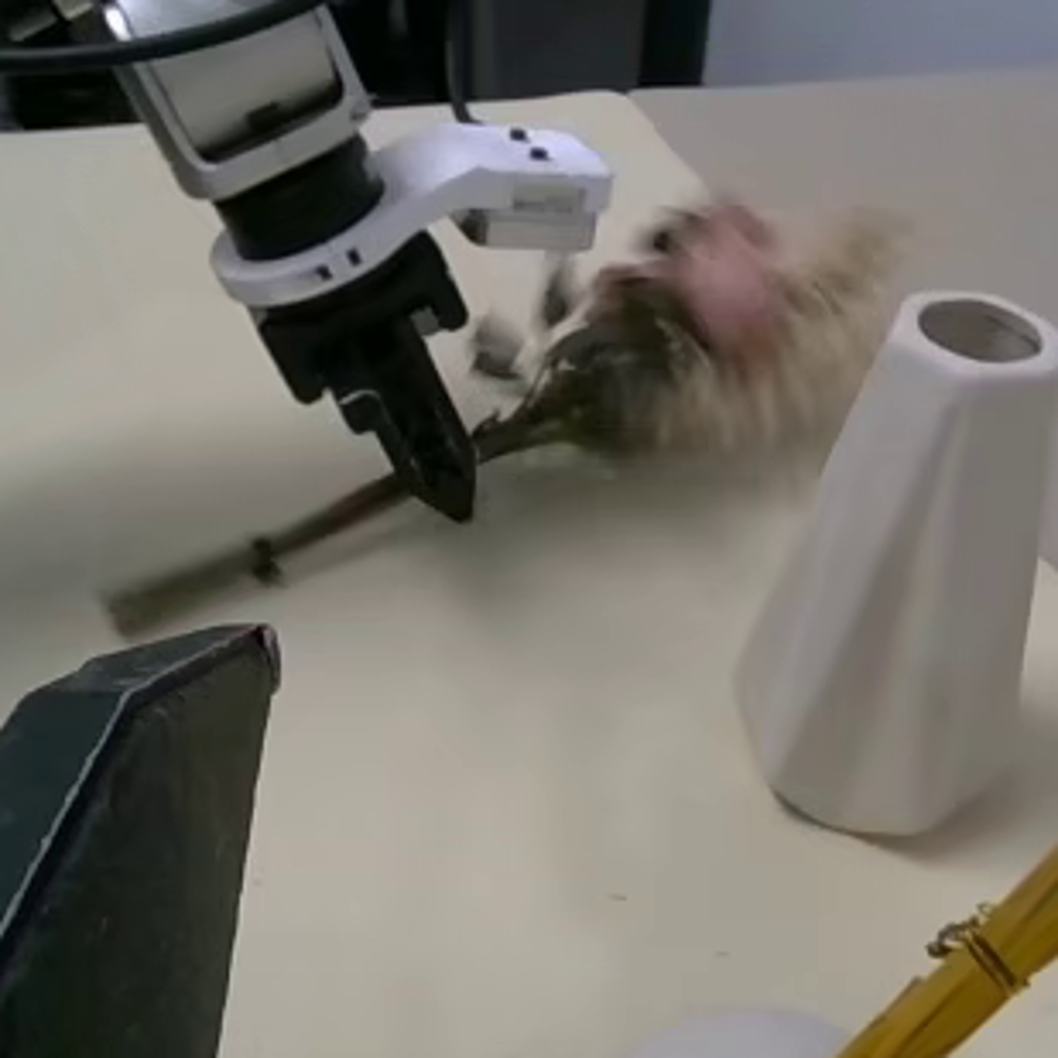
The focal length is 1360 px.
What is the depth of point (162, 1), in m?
0.33
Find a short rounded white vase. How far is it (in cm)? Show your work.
Location: (885, 655)
Opposite edges: (859, 828), (930, 295)
Size in the image = sqrt((930 - 859)^2 + (828 - 295)^2) = 538 px
Actual size ≈ 14.0 cm
Depth = focal length * actual size / size in the image = 1360 * 14.0 / 538 = 35.4 cm
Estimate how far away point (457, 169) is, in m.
0.39
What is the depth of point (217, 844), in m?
0.09
